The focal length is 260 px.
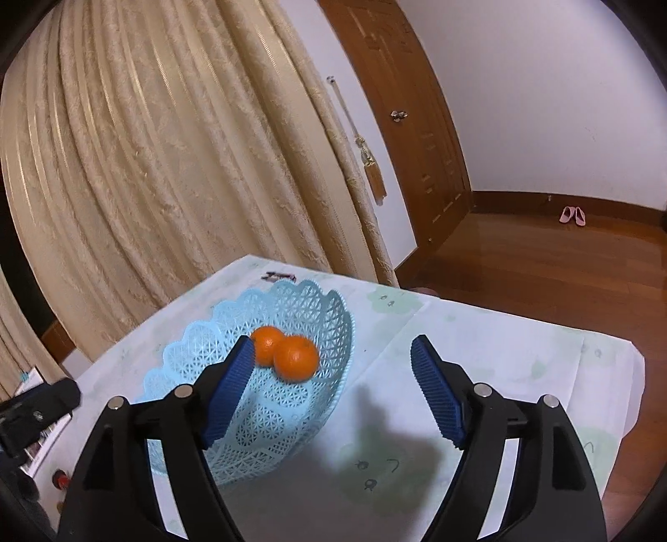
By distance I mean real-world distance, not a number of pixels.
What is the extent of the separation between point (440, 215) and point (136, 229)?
1.759 metres

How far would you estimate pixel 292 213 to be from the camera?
851 mm

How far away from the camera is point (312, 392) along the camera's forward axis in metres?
0.191

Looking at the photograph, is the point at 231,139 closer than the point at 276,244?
Yes

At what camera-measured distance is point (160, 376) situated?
7.92 inches

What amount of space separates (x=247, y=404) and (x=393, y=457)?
0.134 m

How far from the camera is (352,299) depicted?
283 mm

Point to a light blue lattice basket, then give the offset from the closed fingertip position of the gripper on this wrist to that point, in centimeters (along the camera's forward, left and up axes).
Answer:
(316, 304), offset (9.9, 1.4, 0.9)

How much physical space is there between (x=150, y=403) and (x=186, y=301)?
1.624 ft

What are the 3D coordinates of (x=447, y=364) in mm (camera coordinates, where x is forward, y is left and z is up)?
(87, -45, -35)

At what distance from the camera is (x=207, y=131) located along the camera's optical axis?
0.637 meters

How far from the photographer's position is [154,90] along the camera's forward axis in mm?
522

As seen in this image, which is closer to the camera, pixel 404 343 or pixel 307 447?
pixel 307 447

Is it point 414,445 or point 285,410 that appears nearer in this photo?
point 414,445

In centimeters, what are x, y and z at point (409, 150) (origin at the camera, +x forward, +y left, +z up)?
(138.6, -47.9, 74.6)

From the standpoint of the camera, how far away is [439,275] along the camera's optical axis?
1473 mm

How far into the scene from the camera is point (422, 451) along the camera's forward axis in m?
0.117

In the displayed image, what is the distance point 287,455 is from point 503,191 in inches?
91.86
